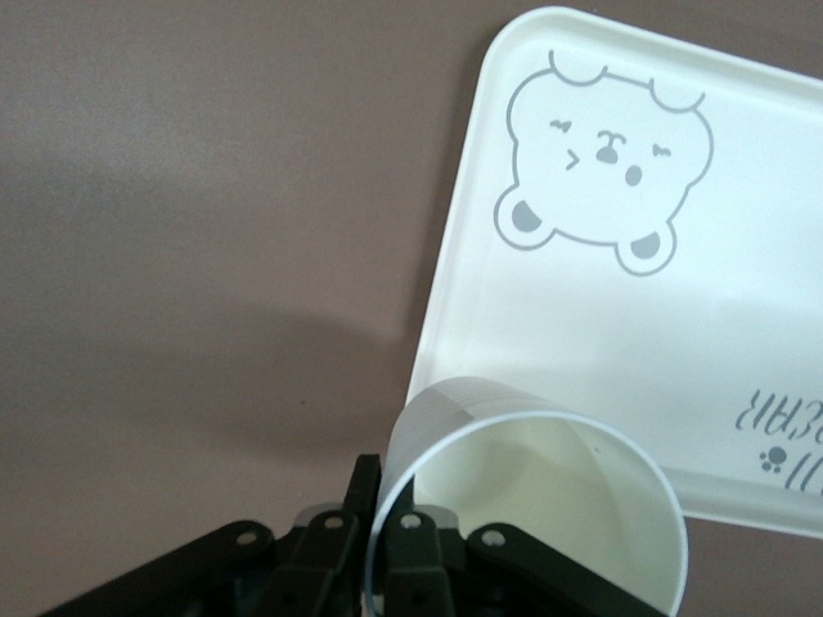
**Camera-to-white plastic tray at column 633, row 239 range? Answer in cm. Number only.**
24.4

